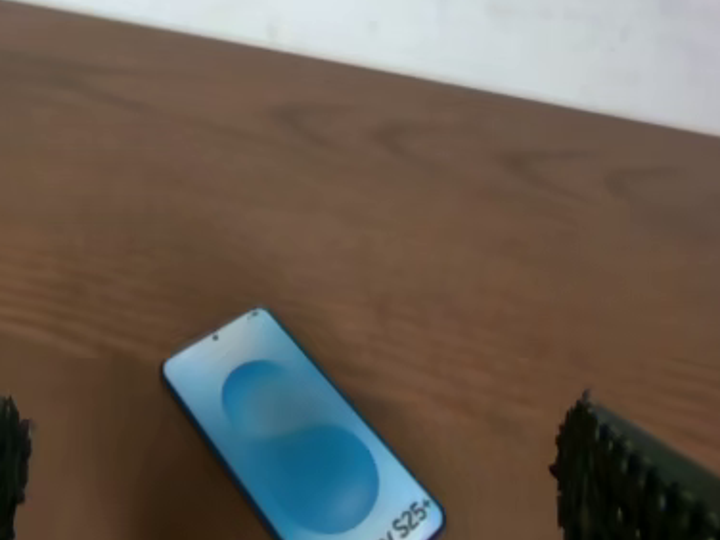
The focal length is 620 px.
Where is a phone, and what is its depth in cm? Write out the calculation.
Position in the image: (341, 500)
Edges: (248, 495), (350, 405)
Apparent size = sqrt((350 - 248)^2 + (495 - 405)^2) = 136 px
Physical size: about 7.1 cm
Depth = focal length * physical size / apparent size = 620 * 7.1 / 136 = 32.4 cm
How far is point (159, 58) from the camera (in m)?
0.55
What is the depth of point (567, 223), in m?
0.48
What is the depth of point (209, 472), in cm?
31.3
